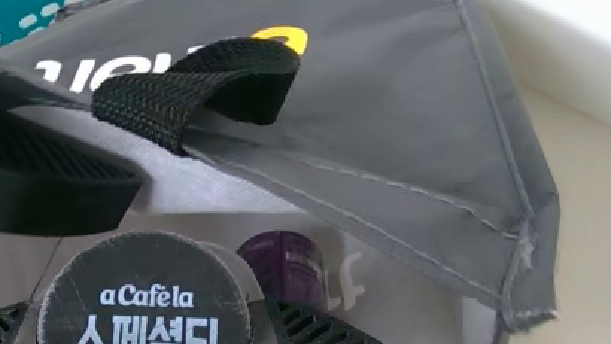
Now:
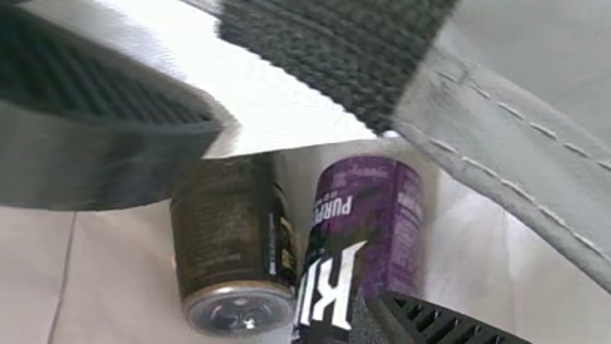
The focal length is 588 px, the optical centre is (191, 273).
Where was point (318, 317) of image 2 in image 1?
out of view
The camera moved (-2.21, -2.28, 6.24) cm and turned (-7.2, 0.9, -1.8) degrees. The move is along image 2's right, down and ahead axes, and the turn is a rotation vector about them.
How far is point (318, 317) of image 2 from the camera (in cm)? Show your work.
In image 1: out of view, so can't triangulate
Depth ~ 26.9 cm
